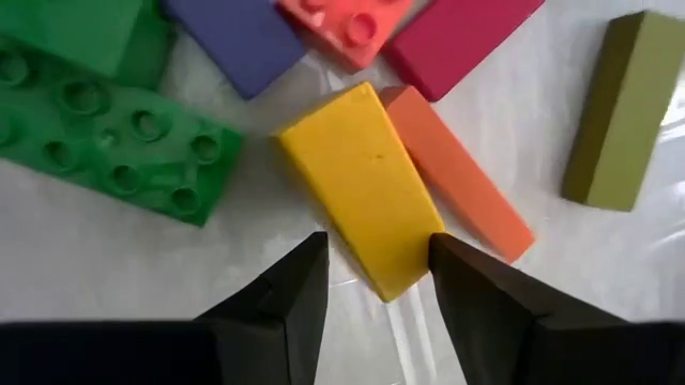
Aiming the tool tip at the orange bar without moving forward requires 0.030 m to the right and 0.013 m up.
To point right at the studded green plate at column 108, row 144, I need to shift 0.071 m to the left and 0.036 m up.
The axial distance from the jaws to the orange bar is 0.014 m.
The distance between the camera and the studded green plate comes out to 0.090 m.
